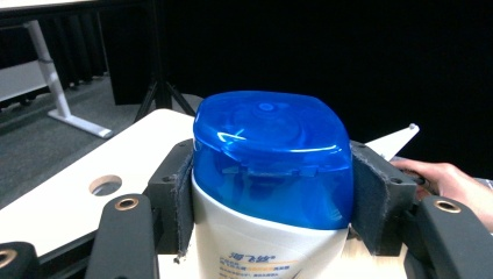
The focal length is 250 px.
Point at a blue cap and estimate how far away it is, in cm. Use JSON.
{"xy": [272, 163], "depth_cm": 7.0}
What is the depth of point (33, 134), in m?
1.491
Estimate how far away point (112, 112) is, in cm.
174.8
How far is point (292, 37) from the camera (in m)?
1.110
